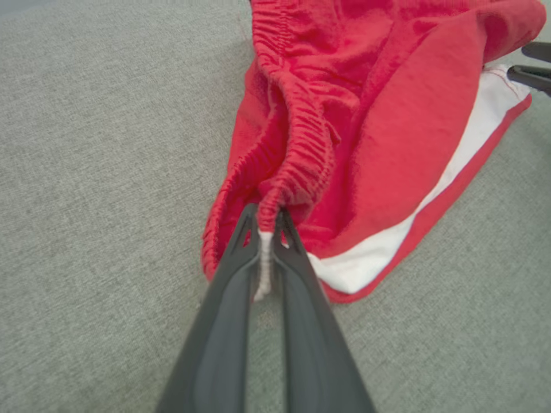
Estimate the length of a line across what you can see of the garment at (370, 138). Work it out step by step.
Physical size ~ 15.8 cm
Edge pixels: (238, 114), (485, 159)
Apparent size = sqrt((485 - 238)**2 + (159 - 114)**2) = 251 px
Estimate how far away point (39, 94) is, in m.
0.163
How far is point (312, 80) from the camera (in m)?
0.150
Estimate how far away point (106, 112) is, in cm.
16.0
